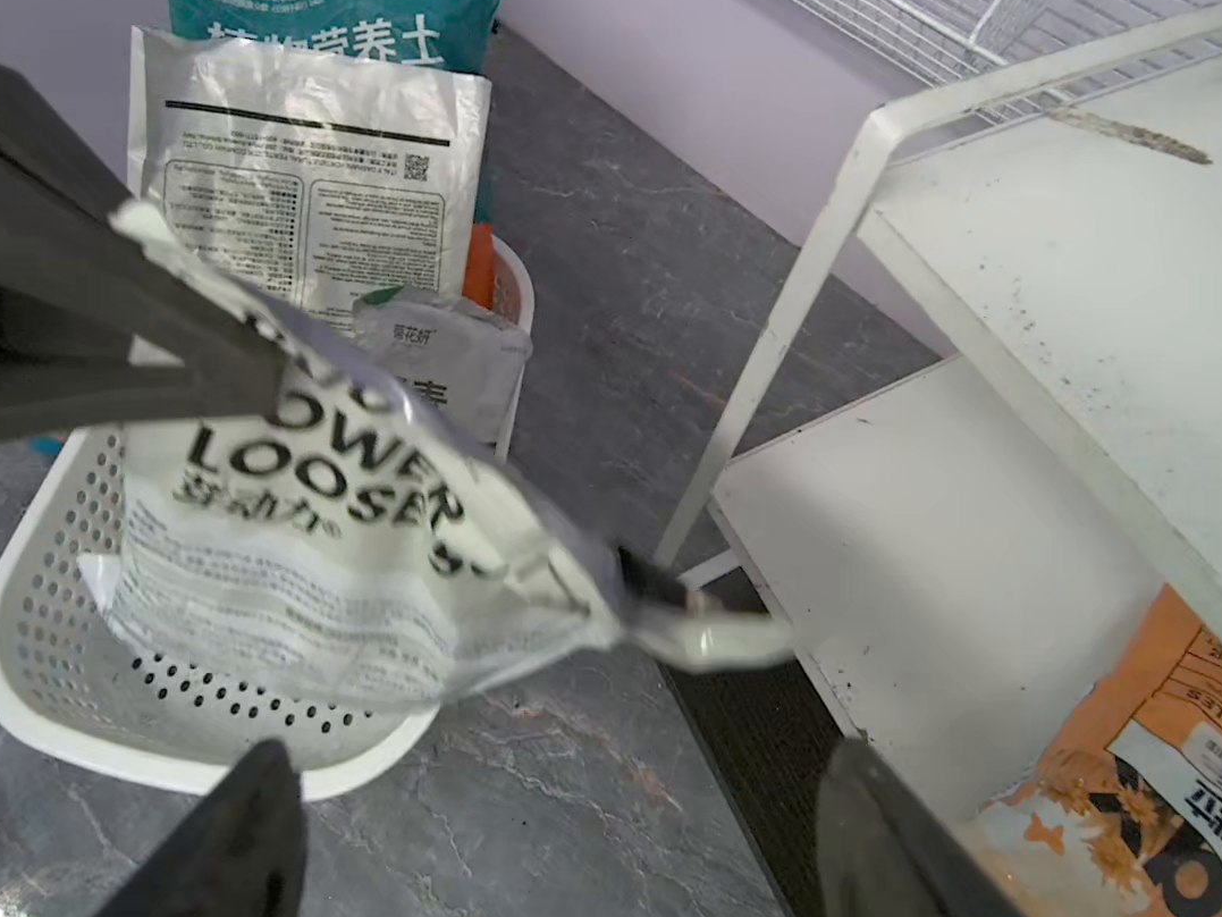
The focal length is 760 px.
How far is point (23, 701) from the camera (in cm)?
35.6
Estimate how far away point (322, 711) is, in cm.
43.8
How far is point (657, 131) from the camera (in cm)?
74.1
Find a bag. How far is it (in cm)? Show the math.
Location: (302, 158)
Opposite edges: (127, 160), (472, 211)
Span in pixels = √((472 - 127)² + (211 - 160)²) = 349 px
Actual span ≈ 18.7 cm
Distance = focal length · actual span / span in pixels = 760 · 18.7 / 349 = 40.7 cm
